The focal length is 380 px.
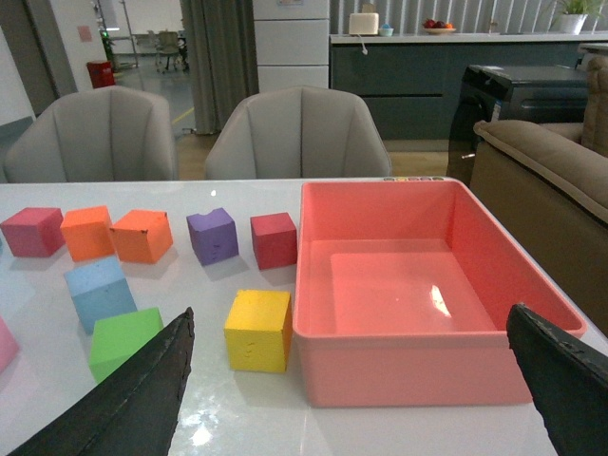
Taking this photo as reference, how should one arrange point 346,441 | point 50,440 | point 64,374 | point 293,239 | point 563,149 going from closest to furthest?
point 50,440 < point 346,441 < point 64,374 < point 293,239 < point 563,149

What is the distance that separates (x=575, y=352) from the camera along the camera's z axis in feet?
0.254

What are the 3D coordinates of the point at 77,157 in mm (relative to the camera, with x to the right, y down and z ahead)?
(-653, -217, 1079)

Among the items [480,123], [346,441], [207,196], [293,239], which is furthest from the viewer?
[480,123]

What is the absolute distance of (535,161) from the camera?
127.4 cm

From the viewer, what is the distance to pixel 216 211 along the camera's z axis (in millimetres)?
599

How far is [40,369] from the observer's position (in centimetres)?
41.6

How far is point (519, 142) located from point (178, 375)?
1580mm

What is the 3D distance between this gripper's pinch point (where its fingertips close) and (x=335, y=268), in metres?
0.468

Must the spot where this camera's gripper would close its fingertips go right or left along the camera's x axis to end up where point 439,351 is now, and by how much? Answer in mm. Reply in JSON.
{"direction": "right", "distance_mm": 105}

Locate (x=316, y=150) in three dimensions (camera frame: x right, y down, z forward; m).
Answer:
(0.034, -0.230, 1.061)

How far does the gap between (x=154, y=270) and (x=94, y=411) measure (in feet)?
1.793

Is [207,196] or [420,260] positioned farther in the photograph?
[207,196]

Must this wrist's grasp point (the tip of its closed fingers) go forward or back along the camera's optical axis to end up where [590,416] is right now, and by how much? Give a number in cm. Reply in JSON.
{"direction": "back", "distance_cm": 2.7}

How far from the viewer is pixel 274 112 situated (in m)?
1.051

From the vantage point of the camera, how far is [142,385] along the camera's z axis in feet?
0.242

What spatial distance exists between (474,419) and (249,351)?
22.7cm

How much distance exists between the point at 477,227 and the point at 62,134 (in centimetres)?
110.2

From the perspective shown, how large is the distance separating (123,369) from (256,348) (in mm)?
321

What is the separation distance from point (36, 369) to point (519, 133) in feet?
5.198

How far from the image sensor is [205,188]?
33.30 inches

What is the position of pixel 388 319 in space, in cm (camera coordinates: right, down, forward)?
(10.4, 10.8, 47.0)

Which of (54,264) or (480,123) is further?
(480,123)

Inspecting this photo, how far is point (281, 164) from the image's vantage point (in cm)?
108.1

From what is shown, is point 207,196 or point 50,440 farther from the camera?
point 207,196

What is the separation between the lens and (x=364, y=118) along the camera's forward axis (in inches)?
39.67

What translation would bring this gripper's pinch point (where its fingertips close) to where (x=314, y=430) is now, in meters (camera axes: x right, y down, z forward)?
(0.002, 0.162, 0.250)
